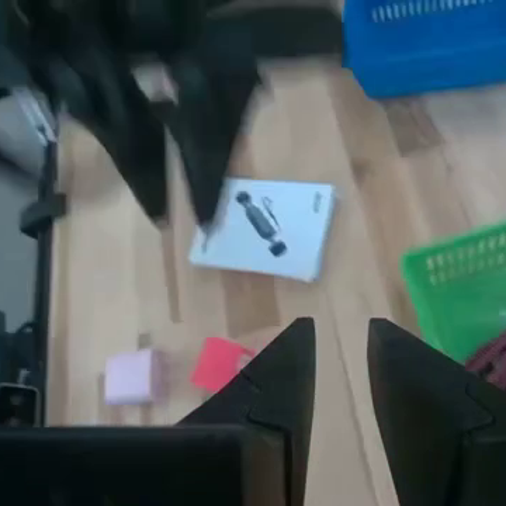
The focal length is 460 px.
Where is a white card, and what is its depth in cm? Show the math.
Position in the image: (266, 238)
Opposite edges: (256, 272), (269, 181)
Size in pixels = √((269 − 256)² + (272 − 181)²) = 92 px
Real size ≈ 8.3 cm
Depth = focal length × real size ÷ size in pixels = 460 × 8.3 ÷ 92 = 41.5 cm
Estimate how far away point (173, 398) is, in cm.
37.5
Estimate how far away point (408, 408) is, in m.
0.077
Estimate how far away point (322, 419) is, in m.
0.335
